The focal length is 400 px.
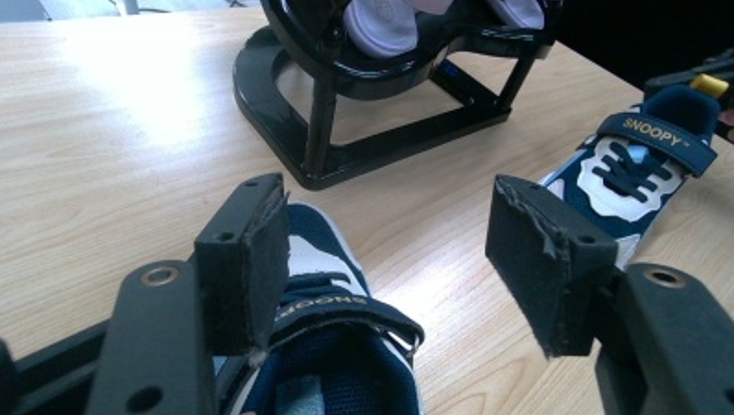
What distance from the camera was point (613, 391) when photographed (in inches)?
2.70

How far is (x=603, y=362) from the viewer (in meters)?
0.074

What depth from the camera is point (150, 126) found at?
1.066 ft

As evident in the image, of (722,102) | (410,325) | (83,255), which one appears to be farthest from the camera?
(722,102)

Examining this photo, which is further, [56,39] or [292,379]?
[56,39]

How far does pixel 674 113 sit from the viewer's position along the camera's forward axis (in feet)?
1.145

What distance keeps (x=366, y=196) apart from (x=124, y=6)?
67.44 inches

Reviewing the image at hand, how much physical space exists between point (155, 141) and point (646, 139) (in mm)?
392

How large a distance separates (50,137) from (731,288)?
56.2 cm

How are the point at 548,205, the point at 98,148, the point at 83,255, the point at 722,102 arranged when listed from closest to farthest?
the point at 548,205 → the point at 83,255 → the point at 98,148 → the point at 722,102

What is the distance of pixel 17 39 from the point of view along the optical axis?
363 millimetres

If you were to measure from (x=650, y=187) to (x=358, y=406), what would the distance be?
293 mm

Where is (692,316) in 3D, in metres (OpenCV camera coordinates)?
(0.050, 0.017, 0.062)

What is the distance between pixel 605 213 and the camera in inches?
12.17

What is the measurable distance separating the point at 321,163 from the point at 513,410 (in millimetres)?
206

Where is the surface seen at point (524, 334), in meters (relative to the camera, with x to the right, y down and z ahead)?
(0.105, 0.085, 0.267)

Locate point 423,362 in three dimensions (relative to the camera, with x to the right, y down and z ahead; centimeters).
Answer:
(3.4, 9.3, 23.9)

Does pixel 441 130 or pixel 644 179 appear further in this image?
pixel 441 130

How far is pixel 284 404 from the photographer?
0.155 meters

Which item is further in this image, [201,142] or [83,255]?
[201,142]

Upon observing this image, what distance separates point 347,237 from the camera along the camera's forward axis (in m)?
0.292

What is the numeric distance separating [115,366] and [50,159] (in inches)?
11.93

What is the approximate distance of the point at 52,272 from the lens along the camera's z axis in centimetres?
22.8
